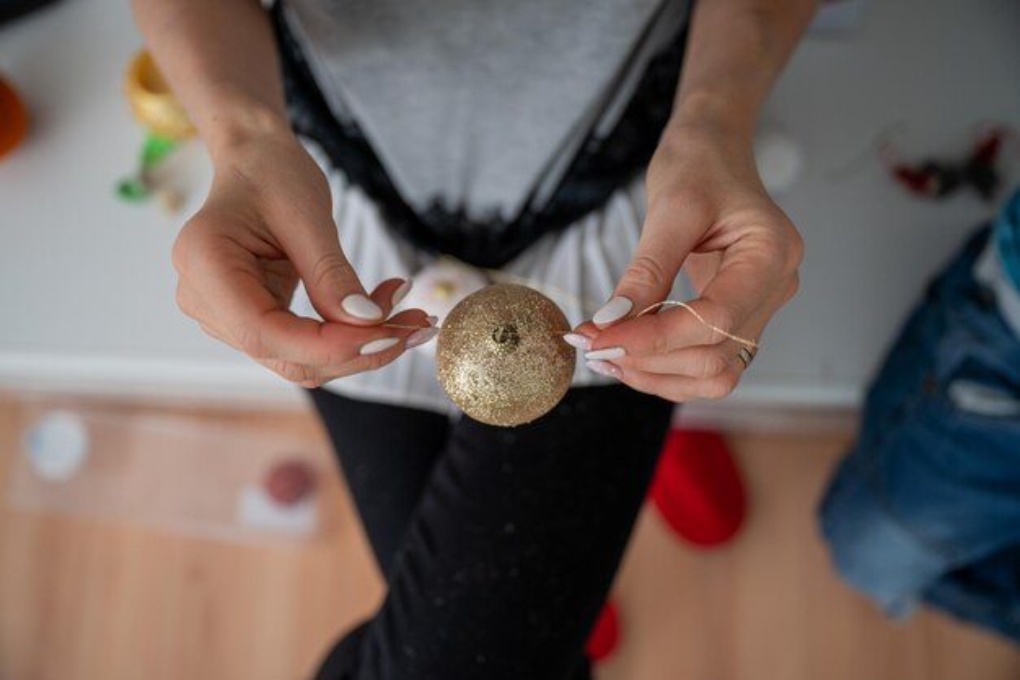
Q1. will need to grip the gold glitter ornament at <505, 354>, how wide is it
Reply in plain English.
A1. I'd say 5.5 cm.

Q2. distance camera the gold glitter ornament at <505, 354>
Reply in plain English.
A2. Approximately 42.9 cm.

